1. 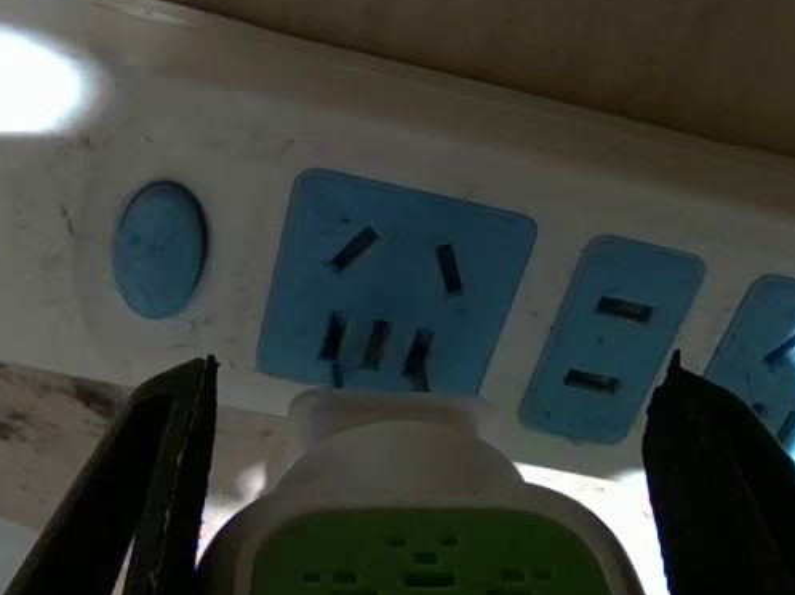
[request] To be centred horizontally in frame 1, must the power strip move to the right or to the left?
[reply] right
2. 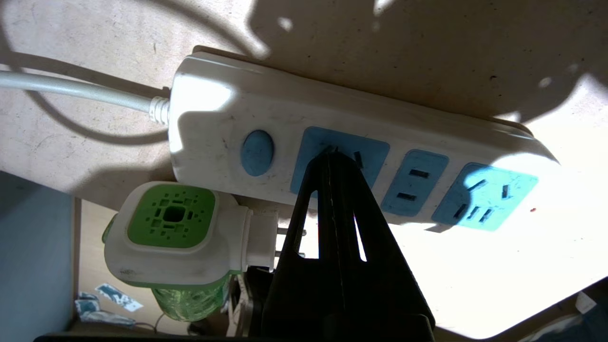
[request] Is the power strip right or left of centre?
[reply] right
